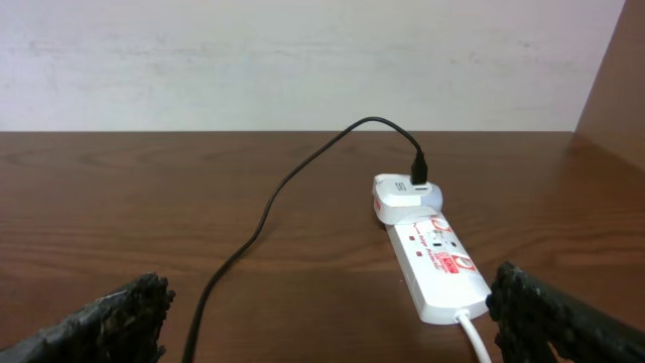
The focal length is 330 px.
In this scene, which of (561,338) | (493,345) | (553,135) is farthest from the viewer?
(553,135)

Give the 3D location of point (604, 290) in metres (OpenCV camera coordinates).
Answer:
(0.272, 0.106, 0.310)

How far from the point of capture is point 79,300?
29.0cm

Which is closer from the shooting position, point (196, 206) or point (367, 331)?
point (367, 331)

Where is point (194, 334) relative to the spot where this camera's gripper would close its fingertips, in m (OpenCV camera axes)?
(-0.102, 0.091, 0.170)

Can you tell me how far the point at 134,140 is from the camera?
57.6 cm

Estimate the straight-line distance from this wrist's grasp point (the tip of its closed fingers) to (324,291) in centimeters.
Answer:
22.1

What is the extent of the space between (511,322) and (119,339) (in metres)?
0.097

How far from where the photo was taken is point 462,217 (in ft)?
1.325

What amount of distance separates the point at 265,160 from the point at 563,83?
1.877 ft

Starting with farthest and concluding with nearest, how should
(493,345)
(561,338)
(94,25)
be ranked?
(94,25)
(493,345)
(561,338)

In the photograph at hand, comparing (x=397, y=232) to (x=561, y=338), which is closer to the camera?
(x=561, y=338)

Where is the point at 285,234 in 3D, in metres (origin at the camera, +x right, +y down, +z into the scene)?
(-0.038, 0.062, 0.372)

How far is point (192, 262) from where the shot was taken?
0.332m

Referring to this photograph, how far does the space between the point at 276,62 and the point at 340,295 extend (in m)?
0.411

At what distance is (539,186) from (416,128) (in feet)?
0.783

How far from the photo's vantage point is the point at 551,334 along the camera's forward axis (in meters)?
0.071

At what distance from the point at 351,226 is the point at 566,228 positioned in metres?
0.261

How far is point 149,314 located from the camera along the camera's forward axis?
0.282 ft

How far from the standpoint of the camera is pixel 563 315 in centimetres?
6.6

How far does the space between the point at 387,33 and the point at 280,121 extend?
24.0 centimetres

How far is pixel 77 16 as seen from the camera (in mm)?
500

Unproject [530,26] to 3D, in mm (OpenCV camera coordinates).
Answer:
(360, -261, 553)

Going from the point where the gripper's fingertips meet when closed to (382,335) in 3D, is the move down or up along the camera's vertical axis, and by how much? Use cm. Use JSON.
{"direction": "down", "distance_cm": 9.2}

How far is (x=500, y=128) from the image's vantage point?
648mm

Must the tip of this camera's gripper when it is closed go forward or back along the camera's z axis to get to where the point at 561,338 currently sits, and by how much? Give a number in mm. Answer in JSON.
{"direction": "back", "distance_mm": 27}

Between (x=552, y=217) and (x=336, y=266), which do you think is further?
(x=552, y=217)
